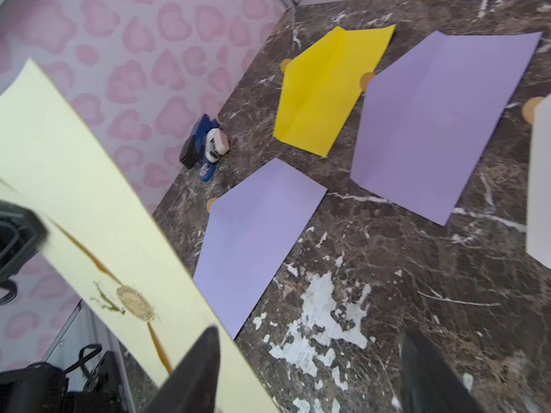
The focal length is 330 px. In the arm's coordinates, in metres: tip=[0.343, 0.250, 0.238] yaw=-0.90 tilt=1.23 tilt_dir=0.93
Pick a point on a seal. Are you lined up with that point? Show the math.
Seal: pixel (137, 305)
Spot straight below the gripper: (485, 408)
Offset right in the picture ≈ -0.107 m
Offset up in the picture ≈ 0.028 m
Picture right, in the arm's axes = (cos(yaw), sin(yaw)) = (cos(-0.90), sin(-0.90)) = (0.622, -0.783)
Picture up, in the arm's axes = (-sin(yaw), cos(yaw)) = (0.783, 0.622)
Move = offset right × picture right + offset up × picture up = -0.107 × (0.622, -0.783) + 0.028 × (0.783, 0.622) = (-0.045, 0.101) m
Target = tip + move = (0.343, 0.250) + (-0.045, 0.101) = (0.298, 0.351) m
Length of the move = √((-0.045)² + 0.101²) = 0.111 m
Lined up (within 0.02 m)? 0.111 ≥ 0.02, so no
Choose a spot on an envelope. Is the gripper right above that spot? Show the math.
Envelope: pixel (85, 230)
Spot straight below the gripper: (485, 408)
Offset right in the picture ≈ -0.102 m
Offset up in the picture ≈ 0.049 m
Picture right, in the arm's axes = (cos(yaw), sin(yaw)) = (cos(-0.90), sin(-0.90)) = (0.622, -0.783)
Picture up, in the arm's axes = (-sin(yaw), cos(yaw)) = (0.783, 0.622)
Move = offset right × picture right + offset up × picture up = -0.102 × (0.622, -0.783) + 0.049 × (0.783, 0.622) = (-0.025, 0.110) m
Target = tip + move = (0.343, 0.250) + (-0.025, 0.110) = (0.318, 0.360) m
Length of the move = √((-0.025)² + 0.110²) = 0.113 m
Lined up (within 0.02 m)? 0.113 ≥ 0.02, so no
